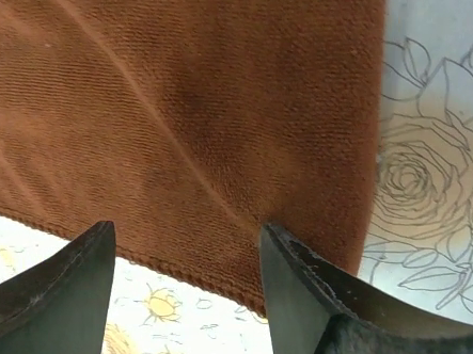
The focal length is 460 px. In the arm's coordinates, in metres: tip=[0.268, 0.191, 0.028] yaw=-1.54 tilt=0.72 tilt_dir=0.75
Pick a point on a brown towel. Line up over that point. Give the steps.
Brown towel: pixel (92, 68)
Where the gripper would land: (213, 208)
Gap right in the image ≈ -0.051 m
Gap up in the image ≈ 0.046 m
Image right, in the arm's axes = (cos(yaw), sin(yaw)) = (cos(-1.54), sin(-1.54)) = (0.031, -1.000)
Image up, in the arm's axes = (-sin(yaw), cos(yaw)) = (1.000, 0.031)
Move = gap right × image right + gap up × image up = -0.051 × (0.031, -1.000) + 0.046 × (1.000, 0.031) = (0.044, 0.052) m
New position = tip + move = (0.268, 0.191) + (0.044, 0.052) = (0.312, 0.243) m
Length of the move = √(0.044² + 0.052²) = 0.068 m
Lined up before moving (within 0.02 m)? 0.068 ≥ 0.02, so no
